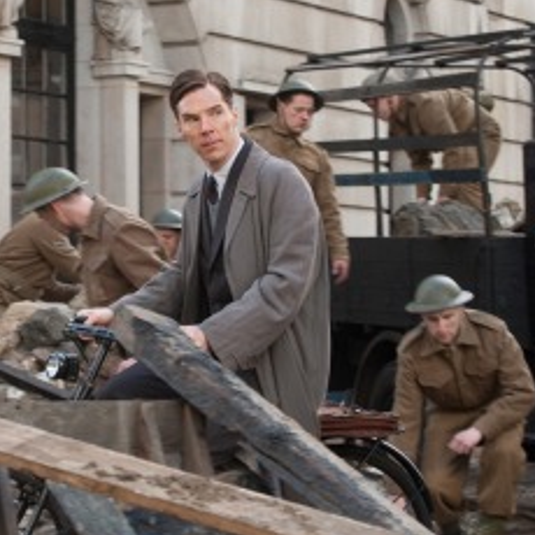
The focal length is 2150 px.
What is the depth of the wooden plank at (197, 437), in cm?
605.1
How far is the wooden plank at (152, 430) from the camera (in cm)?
600.4
